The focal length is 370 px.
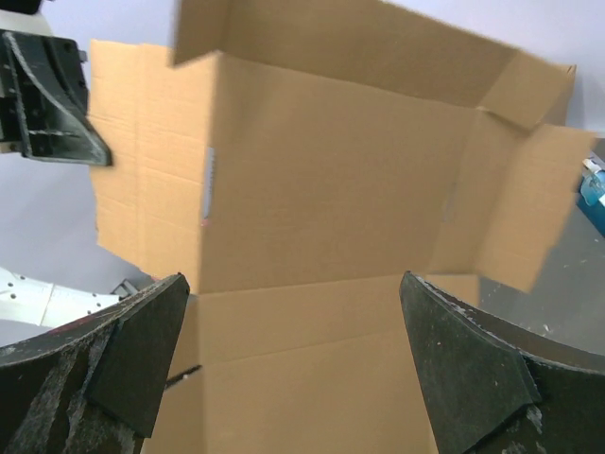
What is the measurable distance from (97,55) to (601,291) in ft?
2.070

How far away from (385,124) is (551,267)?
40.1cm

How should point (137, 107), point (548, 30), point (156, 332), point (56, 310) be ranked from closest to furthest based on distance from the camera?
point (156, 332), point (137, 107), point (56, 310), point (548, 30)

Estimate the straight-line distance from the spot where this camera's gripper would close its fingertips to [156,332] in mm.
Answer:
55

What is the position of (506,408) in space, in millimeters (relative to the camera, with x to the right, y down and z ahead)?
(42, 37, 76)

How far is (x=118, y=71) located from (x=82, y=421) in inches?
10.32

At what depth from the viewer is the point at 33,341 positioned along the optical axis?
3.21 inches

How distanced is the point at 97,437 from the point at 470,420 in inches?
3.49

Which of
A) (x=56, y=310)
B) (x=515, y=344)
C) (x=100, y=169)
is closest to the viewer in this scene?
(x=515, y=344)

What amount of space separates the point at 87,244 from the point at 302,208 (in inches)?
28.62

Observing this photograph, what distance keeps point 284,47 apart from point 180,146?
0.316 feet

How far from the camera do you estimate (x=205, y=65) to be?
0.758ft

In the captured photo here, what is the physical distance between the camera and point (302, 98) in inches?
10.46

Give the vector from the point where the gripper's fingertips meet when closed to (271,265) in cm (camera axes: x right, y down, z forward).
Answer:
(-2.1, 0.8, 15.4)

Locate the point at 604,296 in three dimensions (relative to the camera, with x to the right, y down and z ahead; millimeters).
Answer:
(399, 88, 484)

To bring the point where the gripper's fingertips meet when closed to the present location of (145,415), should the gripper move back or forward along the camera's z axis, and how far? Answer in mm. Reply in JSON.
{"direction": "back", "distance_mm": 40}

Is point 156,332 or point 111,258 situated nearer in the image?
point 156,332

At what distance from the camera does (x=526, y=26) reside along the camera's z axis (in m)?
0.626

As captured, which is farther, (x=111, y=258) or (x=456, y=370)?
(x=111, y=258)

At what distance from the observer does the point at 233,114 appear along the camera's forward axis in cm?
24.3

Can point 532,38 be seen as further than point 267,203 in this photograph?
Yes

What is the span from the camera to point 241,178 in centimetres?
26.2

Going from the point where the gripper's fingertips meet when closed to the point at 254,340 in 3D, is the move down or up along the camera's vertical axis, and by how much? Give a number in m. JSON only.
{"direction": "down", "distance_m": 0.074}

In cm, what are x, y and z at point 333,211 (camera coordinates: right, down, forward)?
(2.6, -1.6, 31.2)

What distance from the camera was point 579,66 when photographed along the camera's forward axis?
61.9 cm

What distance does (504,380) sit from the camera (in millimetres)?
76

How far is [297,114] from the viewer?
26.8cm
